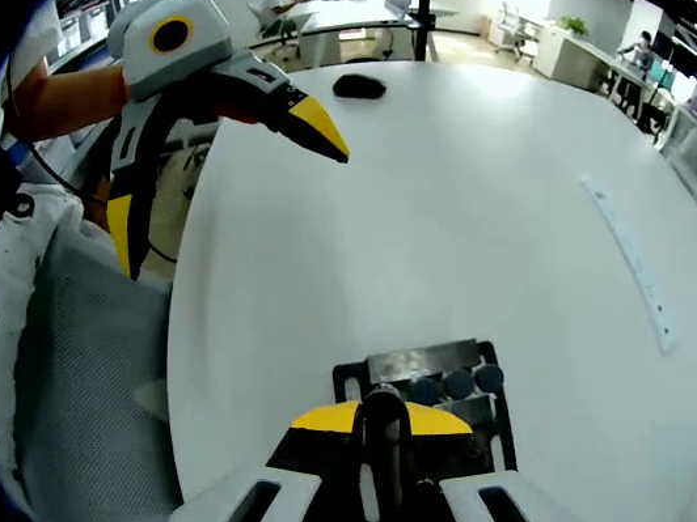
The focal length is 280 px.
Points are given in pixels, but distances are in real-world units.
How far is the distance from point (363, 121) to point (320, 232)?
220 mm

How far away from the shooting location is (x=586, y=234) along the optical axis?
0.855 ft

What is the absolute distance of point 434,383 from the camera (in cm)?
14.6

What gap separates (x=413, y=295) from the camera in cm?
24.3

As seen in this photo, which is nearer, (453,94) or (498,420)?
(498,420)

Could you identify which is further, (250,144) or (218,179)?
(250,144)

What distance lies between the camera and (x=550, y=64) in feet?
6.614

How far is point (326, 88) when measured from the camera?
467mm

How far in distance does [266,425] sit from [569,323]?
0.990ft

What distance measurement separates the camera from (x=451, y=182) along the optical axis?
1.021 ft

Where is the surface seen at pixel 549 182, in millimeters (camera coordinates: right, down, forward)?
(282, -117, 308)

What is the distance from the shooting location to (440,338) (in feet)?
0.724

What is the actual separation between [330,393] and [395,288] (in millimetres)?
108

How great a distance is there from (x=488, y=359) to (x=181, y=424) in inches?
11.33

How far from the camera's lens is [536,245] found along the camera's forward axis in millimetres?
258

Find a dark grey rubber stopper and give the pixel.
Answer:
(381, 416)

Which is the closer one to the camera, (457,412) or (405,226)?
(457,412)

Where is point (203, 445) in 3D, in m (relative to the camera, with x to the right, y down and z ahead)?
(-0.136, 0.163, 0.185)
